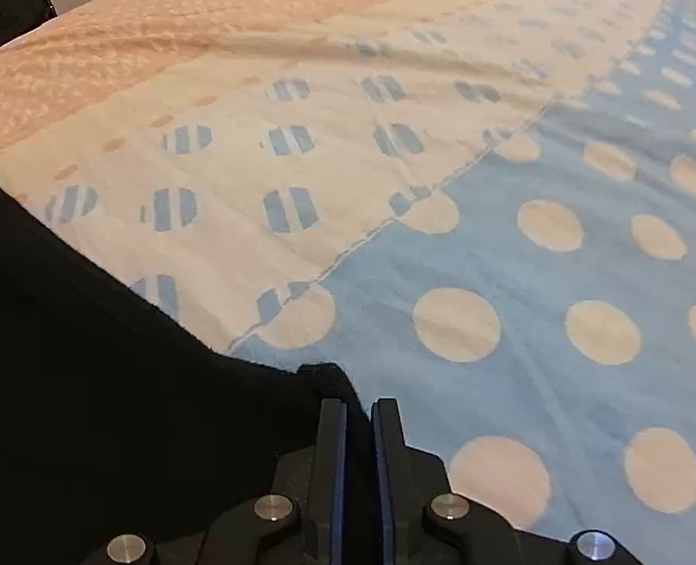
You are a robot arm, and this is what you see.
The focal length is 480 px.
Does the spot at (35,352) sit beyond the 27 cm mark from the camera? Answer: nope
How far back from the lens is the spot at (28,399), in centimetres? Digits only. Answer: 12.9
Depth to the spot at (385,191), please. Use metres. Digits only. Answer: 0.206
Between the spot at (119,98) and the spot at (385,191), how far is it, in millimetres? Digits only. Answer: 199
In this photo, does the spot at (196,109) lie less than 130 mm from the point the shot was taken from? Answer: nope
